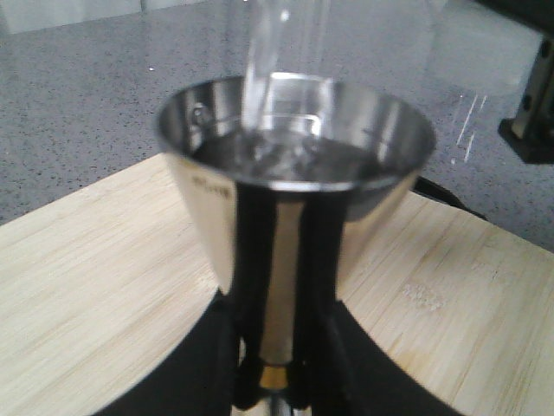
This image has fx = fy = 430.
closer to viewer point (95, 334) vs point (333, 55) - Point (95, 334)
range to point (479, 295) - 21.8 cm
depth difference (point (65, 94) farther than point (505, 330)) - 17.8 cm
camera-to-point (59, 347) distance - 17.6 cm
